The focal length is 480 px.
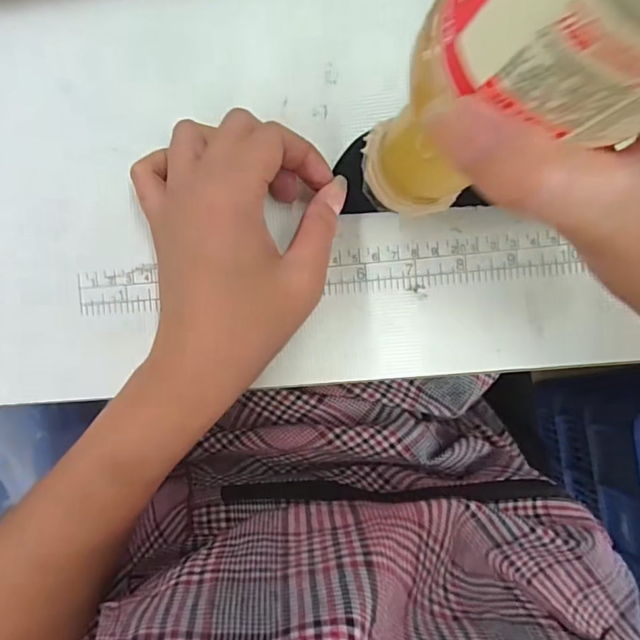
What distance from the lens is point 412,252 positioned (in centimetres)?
26.1

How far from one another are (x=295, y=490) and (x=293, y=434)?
0.122ft

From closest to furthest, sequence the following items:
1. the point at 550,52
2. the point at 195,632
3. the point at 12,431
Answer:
the point at 550,52 → the point at 195,632 → the point at 12,431

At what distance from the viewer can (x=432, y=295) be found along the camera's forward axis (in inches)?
10.36

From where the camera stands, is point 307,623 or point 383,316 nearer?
point 307,623

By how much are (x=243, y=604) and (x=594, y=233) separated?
187mm

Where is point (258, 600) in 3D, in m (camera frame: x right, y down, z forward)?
(-0.027, 0.121, 0.203)

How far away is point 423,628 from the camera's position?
22.6cm

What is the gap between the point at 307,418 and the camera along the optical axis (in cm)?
33.4

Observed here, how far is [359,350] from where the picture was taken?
260 mm

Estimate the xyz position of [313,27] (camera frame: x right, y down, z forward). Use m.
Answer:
(-0.006, -0.148, 0.254)

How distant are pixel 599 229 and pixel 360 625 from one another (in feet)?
0.52

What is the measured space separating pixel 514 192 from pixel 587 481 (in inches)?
35.65

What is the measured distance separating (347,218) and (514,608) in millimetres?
213

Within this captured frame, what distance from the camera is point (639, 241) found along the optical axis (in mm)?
142

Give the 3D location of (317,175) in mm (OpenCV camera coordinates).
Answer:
(-4, -69, 239)

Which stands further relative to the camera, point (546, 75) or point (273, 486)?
point (273, 486)

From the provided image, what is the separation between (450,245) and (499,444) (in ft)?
0.68

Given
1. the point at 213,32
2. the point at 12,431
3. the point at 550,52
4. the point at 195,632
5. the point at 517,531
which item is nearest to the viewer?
the point at 550,52

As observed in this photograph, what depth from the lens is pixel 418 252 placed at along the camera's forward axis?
0.26 meters

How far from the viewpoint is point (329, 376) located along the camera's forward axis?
0.26 meters

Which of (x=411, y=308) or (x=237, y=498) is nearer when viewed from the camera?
(x=411, y=308)

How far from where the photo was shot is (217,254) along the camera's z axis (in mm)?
194
